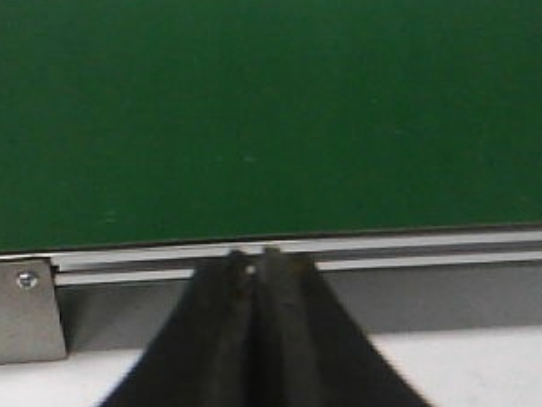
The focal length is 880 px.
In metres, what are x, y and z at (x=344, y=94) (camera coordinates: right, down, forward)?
(0.031, -0.046, 0.371)

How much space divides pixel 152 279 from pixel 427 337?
12.4cm

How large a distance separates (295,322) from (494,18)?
0.340 metres

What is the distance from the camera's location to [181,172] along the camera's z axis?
0.340 meters

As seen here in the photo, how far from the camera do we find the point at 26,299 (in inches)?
12.97

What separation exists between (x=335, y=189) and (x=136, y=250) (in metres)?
0.078

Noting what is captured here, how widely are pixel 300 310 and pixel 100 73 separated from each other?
29.0cm

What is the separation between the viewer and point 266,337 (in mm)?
105

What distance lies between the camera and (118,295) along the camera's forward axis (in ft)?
1.268

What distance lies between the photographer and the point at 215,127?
35.6cm

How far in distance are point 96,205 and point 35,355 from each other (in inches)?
2.91

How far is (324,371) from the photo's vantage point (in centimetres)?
8.8

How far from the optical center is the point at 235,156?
0.347m

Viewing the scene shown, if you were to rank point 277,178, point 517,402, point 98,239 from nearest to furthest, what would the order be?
point 98,239, point 277,178, point 517,402

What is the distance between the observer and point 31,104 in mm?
359

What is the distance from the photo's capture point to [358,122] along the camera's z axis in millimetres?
361

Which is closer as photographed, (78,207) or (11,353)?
(78,207)

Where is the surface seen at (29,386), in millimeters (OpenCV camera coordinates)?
(-95, 71, 358)

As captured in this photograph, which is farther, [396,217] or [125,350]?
[125,350]

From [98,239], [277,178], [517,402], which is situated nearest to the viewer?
[98,239]

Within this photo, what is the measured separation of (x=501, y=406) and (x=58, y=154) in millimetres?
201

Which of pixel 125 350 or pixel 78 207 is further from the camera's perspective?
pixel 125 350

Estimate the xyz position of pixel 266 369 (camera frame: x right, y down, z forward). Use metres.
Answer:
(-0.001, 0.019, 0.104)
